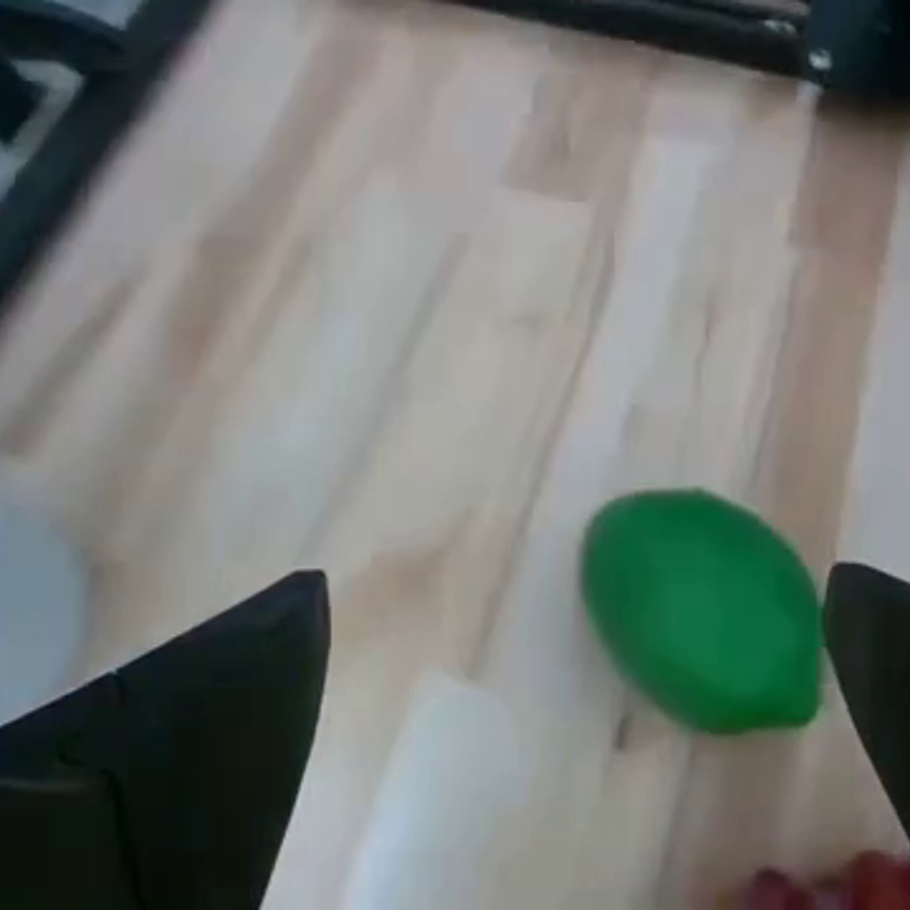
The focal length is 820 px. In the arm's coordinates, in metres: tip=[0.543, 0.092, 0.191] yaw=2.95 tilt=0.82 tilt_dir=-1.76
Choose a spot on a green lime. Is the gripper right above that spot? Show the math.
Green lime: at (701, 607)
Where the gripper would land: (536, 768)
Gap right in the picture ≈ 0.047 m
Gap up in the picture ≈ 0.038 m
Picture right, in the arm's axes = (cos(yaw), sin(yaw)) = (cos(2.95), sin(2.95)) = (-0.982, 0.190)
Picture up, in the arm's axes = (-sin(yaw), cos(yaw)) = (-0.190, -0.982)
Move = gap right × picture right + gap up × picture up = 0.047 × (-0.982, 0.190) + 0.038 × (-0.190, -0.982) = (-0.053, -0.028) m
Goal = tip + move = (0.543, 0.092) + (-0.053, -0.028) = (0.490, 0.064) m
Length of the move = √((-0.053)² + (-0.028)²) = 0.060 m
Lined up (within 0.02 m)? 0.060 ≥ 0.02, so no
